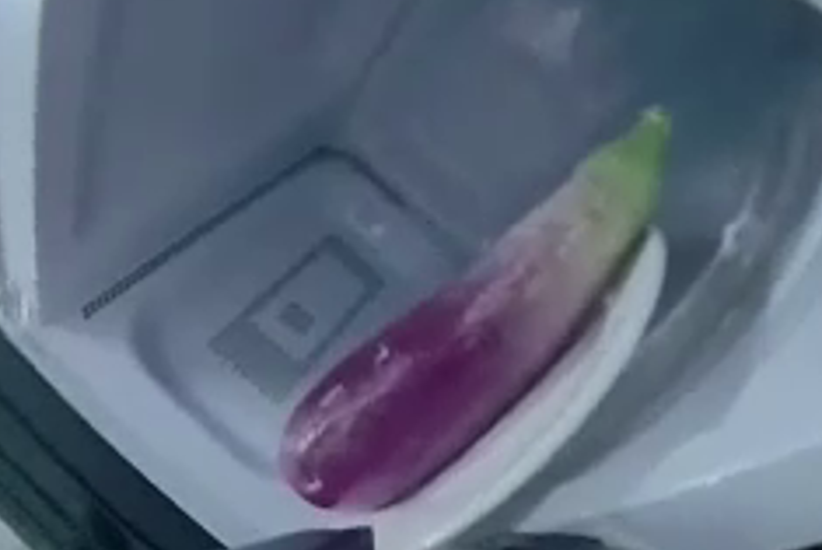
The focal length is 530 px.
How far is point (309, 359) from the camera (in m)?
0.317
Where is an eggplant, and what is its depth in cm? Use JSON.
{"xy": [414, 394], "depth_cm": 14.6}
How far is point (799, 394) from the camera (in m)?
0.091
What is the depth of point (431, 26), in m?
0.327
